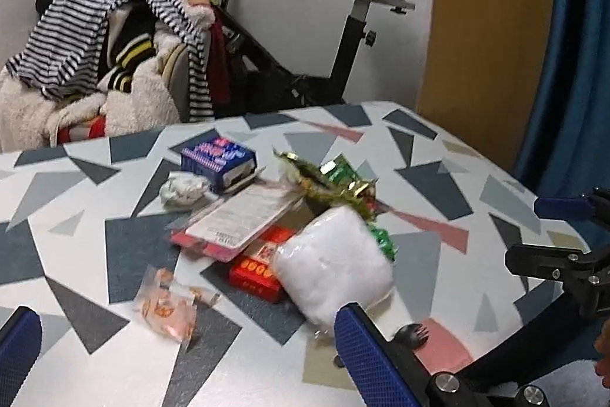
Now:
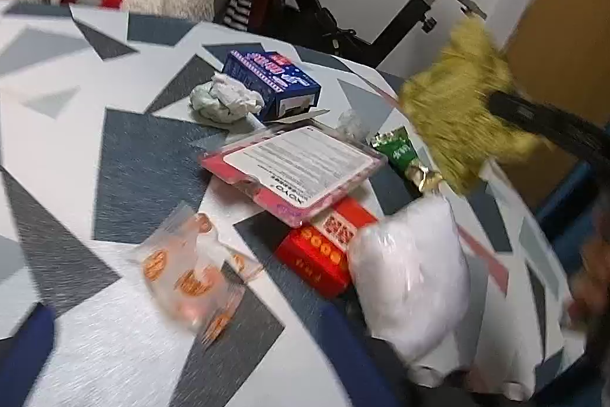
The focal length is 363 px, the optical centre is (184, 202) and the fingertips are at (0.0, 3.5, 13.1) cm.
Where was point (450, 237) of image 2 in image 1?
[348, 229]
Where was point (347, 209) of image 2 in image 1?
[279, 237]
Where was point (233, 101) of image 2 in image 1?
[185, 189]
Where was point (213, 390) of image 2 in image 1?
[196, 375]
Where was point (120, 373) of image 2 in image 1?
[134, 376]
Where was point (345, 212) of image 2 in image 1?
[276, 240]
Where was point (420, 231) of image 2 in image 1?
[315, 234]
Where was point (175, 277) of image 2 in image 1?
[153, 309]
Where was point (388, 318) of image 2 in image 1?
[307, 301]
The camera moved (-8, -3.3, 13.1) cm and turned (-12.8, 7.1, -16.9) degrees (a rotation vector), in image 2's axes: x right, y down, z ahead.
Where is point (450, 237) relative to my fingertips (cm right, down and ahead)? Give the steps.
Match in image 1: (348, 229)
Lens distortion: too large to triangulate
Depth by eye ≈ 21.4 cm
Right of the camera ≈ 19.7 cm
Down from the camera ≈ 2.5 cm
From the fingertips = (right, down, depth) - fingertips = (19.7, 2.5, 21.4) - (0.0, 3.5, 13.1) = (19.7, -1.0, 8.3) cm
Is that point where the fingertips would close? no
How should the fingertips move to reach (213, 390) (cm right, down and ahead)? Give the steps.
Match in image 1: (196, 375)
Lens distortion: large, but it has little effect on this depth
Corrected for the turn = (196, 375) rotated by (12.8, -7.1, 16.9) degrees = (116, 276)
Parallax in y = 276 - 390 = -114 px
Pixels from centre = 276 - 202 = 74 px
Depth = (focal length × move down - pixels from centre × move ahead) / parallax = (363 × (-3.3) - 74 × 13.1) / (-114) = (-1197.9 - 969.4) / (-114) = -2167.3 / (-114) = 19.0 cm
Right of the camera ≈ 1.7 cm
Down from the camera ≈ 10.9 cm
From the fingertips = (right, down, depth) - fingertips = (1.7, 10.9, 19.0) - (0.0, 3.5, 13.1) = (1.7, 7.4, 5.9) cm
Is that point where the fingertips would close? no
